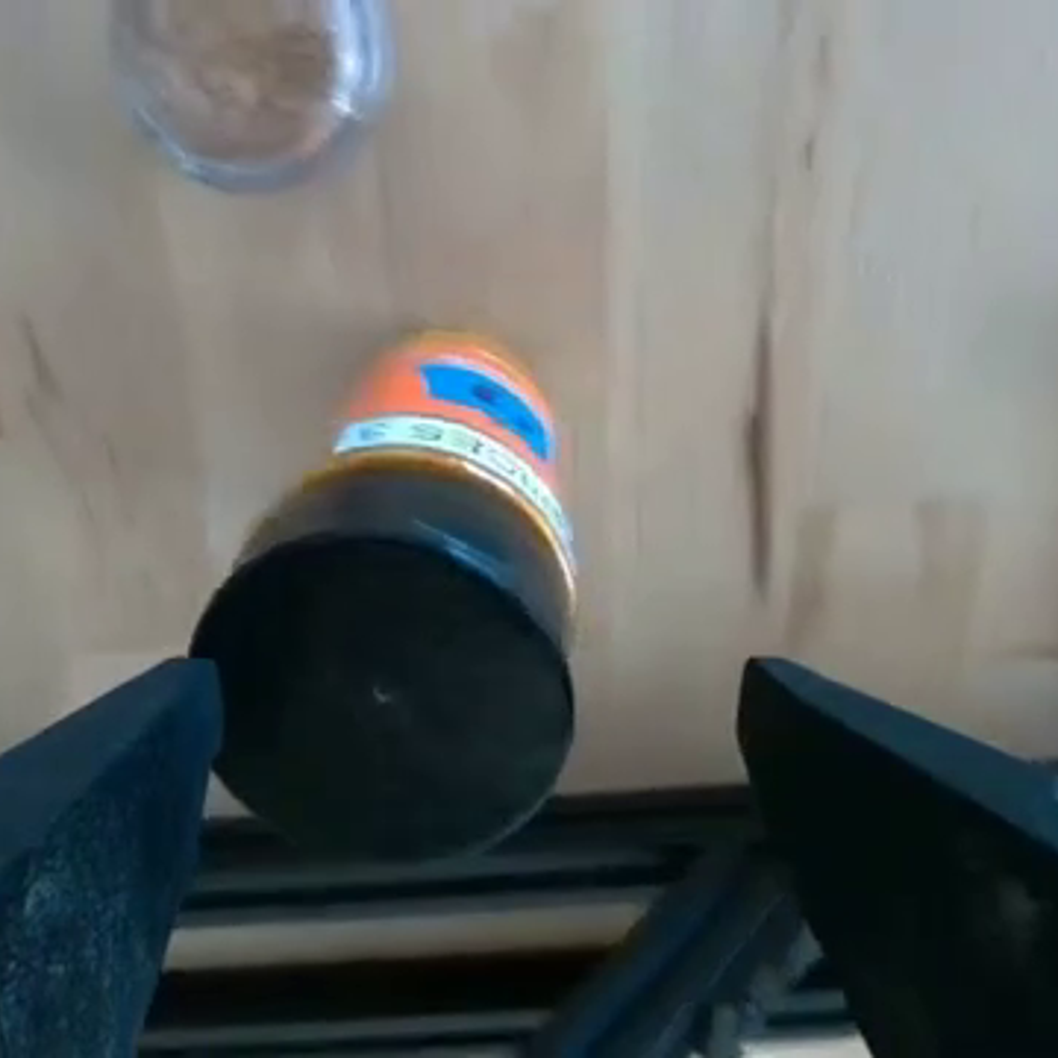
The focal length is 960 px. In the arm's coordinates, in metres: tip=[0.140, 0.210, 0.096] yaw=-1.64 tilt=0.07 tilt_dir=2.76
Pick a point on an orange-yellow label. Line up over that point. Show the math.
Orange-yellow label: at (448, 401)
Going straight down, the gripper lands at: (483, 697)
Offset right in the picture: about -0.003 m
Offset up in the picture: about 0.019 m
Picture right, in the arm's axes = (cos(yaw), sin(yaw)) = (cos(-1.64), sin(-1.64)) = (-0.069, -0.998)
Picture up, in the arm's axes = (-sin(yaw), cos(yaw)) = (0.998, -0.069)
Move = offset right * picture right + offset up * picture up = -0.003 * (-0.069, -0.998) + 0.019 * (0.998, -0.069) = (0.019, 0.002) m
New position = tip + move = (0.140, 0.210) + (0.019, 0.002) = (0.159, 0.212) m
Distance to move = sqrt(0.019^2 + 0.002^2) = 0.019 m
Already lined up (within 0.02 m)? 0.019 < 0.02, so yes
